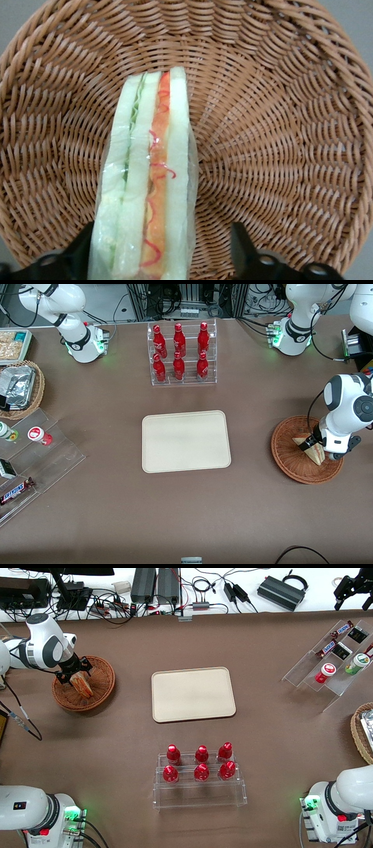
**Question:** What's the depth to pixel column 104, row 34 in centimeters?
**Answer:** It's about 19 centimetres away.

**Question:** What's the depth to the reddish-brown wicker basket seen at column 287, row 151 in centimeters?
**Answer:** It's about 21 centimetres away.

**Question:** What's the depth to the sandwich seen at column 147, row 184 in centimeters?
**Answer:** It's about 14 centimetres away.

**Question:** What's the depth to pixel column 53, row 271 in centimeters?
**Answer:** It's about 10 centimetres away.

